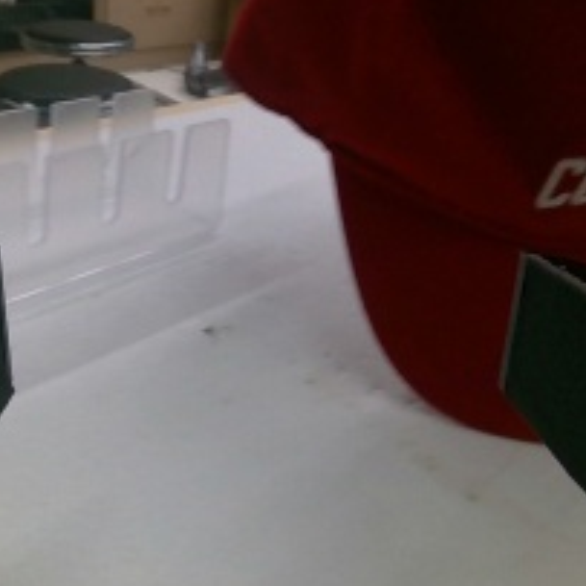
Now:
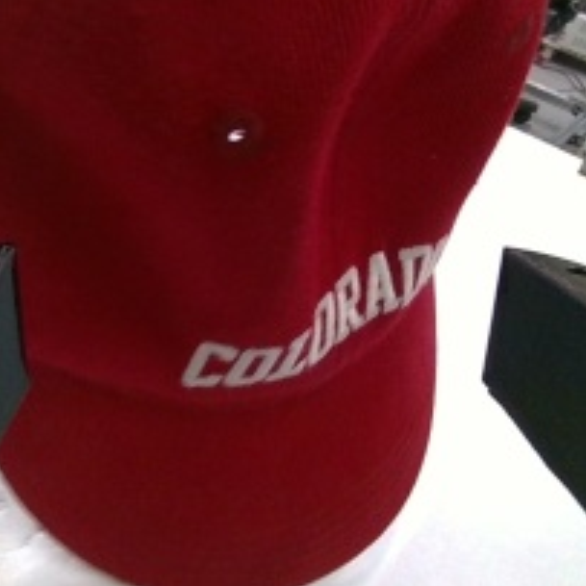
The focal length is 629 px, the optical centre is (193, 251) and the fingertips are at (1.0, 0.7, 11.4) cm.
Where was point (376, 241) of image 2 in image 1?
out of view
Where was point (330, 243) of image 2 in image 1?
out of view
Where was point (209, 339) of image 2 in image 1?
[566, 156]
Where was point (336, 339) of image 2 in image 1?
out of view
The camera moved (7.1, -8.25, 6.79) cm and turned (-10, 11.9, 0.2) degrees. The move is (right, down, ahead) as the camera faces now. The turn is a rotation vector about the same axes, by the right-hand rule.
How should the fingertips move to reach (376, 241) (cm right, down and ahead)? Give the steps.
Same point in image 1: out of view, so can't triangulate
Depth by eye ≈ 13.5 cm
Right of the camera = (x - centre x) × depth / focal length = (376 - 193) × 13.5 / 629 = 3.9 cm
Down from the camera = (y - centre y) × depth / focal length = (241 - 251) × 13.5 / 629 = -0.2 cm
Offset = (right, down, depth) - fingertips = (3.9, -0.2, 13.5) - (1.0, 0.7, 11.4) = (2.9, -0.9, 2.1) cm
Between the fingers? no
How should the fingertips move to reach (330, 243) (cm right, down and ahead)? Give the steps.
Same point in image 1: out of view, so can't triangulate
Depth by eye ≈ 13.0 cm
Right of the camera = (x - centre x) × depth / focal length = (330 - 193) × 13.0 / 629 = 2.8 cm
Down from the camera = (y - centre y) × depth / focal length = (243 - 251) × 13.0 / 629 = -0.2 cm
Offset = (right, down, depth) - fingertips = (2.8, -0.2, 13.0) - (1.0, 0.7, 11.4) = (1.8, -0.9, 1.6) cm
Between the fingers? no
